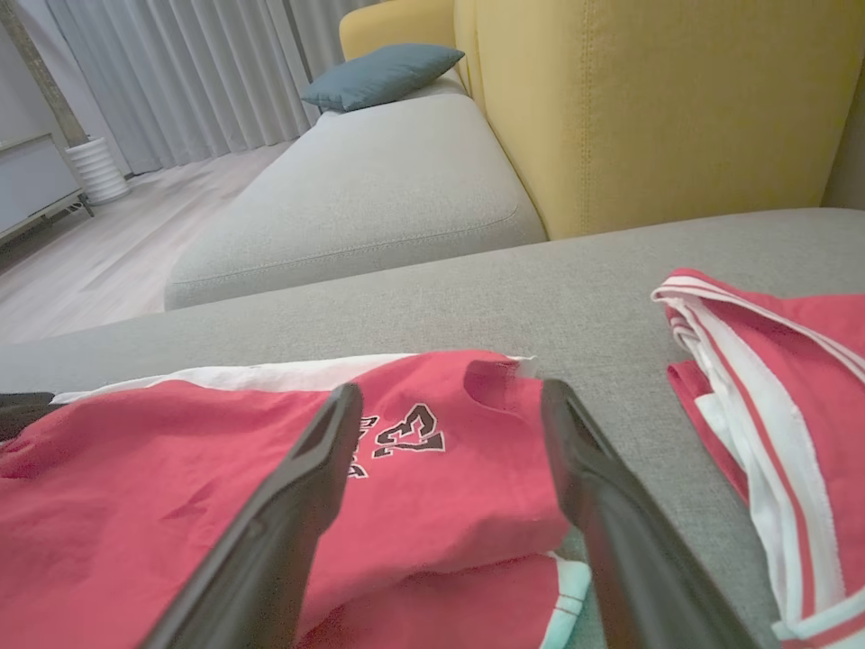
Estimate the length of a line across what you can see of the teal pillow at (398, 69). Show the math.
Physical span ≈ 53.1 cm
Edges: (313, 104), (451, 49)
Apparent span = √((451 − 313)² + (104 − 49)²) = 149 px
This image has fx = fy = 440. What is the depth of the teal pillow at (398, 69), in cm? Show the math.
Depth = focal length × physical span ÷ apparent span = 440 × 53.1 ÷ 149 = 156.8 cm
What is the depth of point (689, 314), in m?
0.209
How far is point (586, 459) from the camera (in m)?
0.083
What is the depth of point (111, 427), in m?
0.228
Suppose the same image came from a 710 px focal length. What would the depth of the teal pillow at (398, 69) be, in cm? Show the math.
Depth = focal length × physical span ÷ apparent span = 710 × 53.1 ÷ 149 = 253.0 cm
